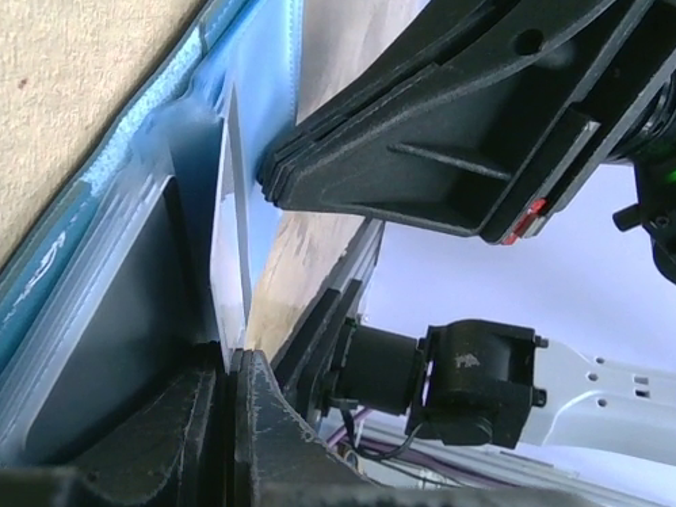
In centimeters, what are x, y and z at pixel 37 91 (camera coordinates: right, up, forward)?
(-4.3, 2.3, 7.8)

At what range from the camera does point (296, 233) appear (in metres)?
0.276

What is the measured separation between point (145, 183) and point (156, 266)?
0.055 ft

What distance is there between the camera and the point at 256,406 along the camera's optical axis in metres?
0.097

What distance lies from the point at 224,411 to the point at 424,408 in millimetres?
349

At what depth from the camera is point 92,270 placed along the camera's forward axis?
0.089 meters

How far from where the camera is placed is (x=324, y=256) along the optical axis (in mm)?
375

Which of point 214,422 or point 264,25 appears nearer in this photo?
point 214,422

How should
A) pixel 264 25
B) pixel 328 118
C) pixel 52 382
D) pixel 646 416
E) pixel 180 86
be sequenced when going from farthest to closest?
pixel 646 416 → pixel 328 118 → pixel 264 25 → pixel 180 86 → pixel 52 382

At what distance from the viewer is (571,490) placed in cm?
78.0

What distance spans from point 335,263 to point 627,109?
0.271 m

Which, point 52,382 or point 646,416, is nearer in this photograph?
point 52,382

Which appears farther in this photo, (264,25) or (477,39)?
(477,39)

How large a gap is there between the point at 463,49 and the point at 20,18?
5.14 inches

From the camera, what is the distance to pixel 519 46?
0.569 ft

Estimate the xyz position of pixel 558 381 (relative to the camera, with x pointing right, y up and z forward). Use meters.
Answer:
(0.148, -0.088, 0.420)

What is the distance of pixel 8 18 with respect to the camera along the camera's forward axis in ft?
0.228

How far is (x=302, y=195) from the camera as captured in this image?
166 millimetres

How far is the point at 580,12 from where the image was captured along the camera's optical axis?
6.62 inches

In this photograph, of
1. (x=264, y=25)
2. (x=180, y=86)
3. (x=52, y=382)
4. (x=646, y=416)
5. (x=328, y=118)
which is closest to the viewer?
(x=52, y=382)

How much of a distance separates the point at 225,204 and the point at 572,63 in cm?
11.7

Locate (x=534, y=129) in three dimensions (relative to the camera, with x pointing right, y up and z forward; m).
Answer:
(0.061, 0.039, 0.193)
